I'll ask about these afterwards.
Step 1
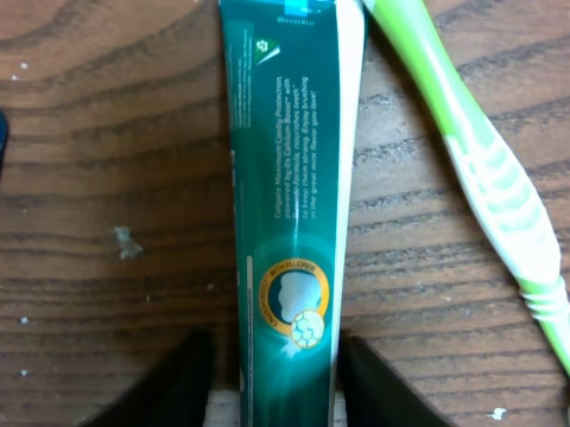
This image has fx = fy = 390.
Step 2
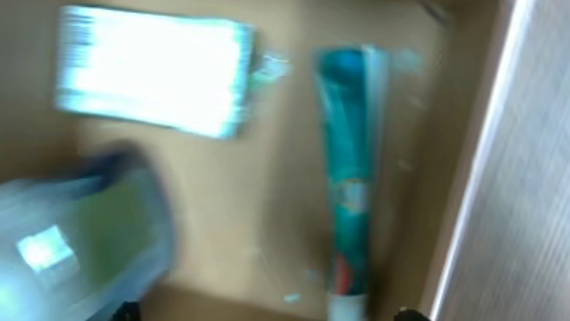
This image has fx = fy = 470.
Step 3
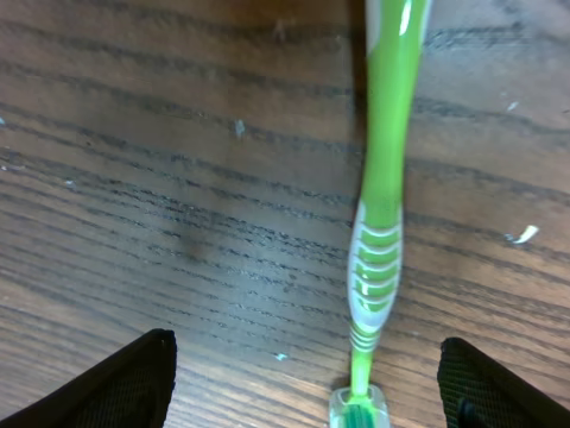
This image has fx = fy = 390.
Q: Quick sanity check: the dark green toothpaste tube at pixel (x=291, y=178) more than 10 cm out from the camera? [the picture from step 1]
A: nope
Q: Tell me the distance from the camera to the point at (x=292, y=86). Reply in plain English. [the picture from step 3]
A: About 8.6 cm from the camera.
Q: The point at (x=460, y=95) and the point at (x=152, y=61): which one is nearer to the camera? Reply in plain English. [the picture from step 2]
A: The point at (x=460, y=95), I think.
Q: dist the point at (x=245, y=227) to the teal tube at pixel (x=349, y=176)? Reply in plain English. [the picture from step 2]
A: My estimate is 6.9 cm.
